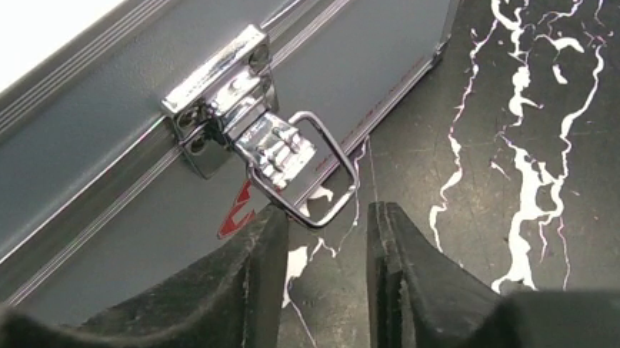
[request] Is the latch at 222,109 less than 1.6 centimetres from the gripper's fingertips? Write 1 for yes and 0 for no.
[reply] 0
